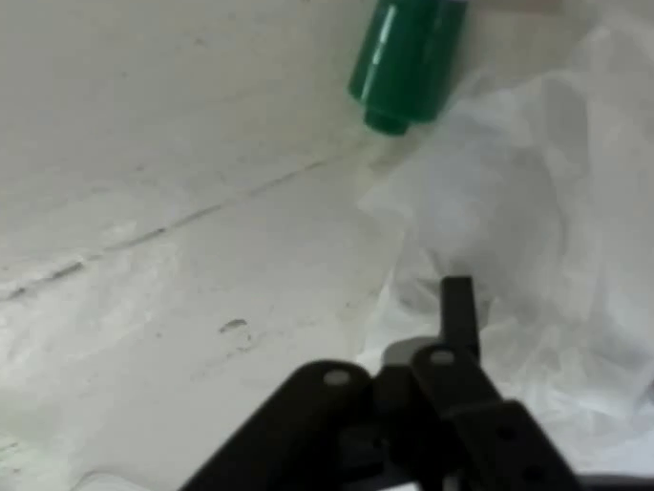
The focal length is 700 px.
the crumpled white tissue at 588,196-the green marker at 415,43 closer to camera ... the green marker
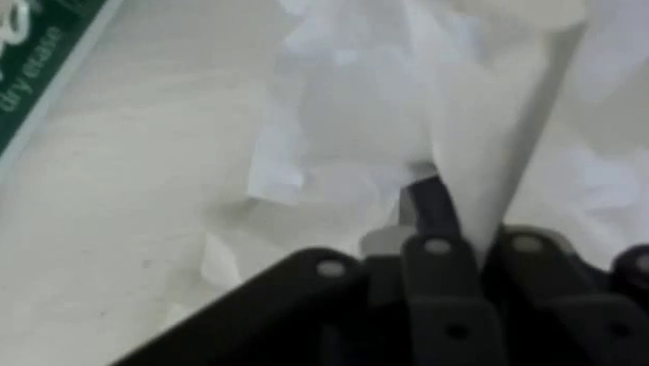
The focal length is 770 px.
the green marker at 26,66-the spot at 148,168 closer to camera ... the green marker at 26,66
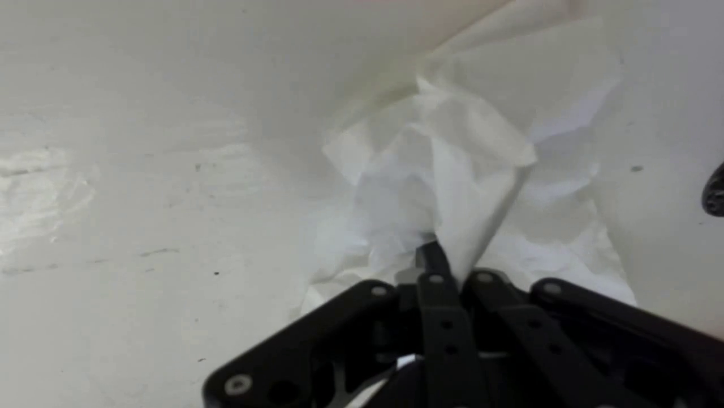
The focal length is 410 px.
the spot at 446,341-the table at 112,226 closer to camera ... the spot at 446,341
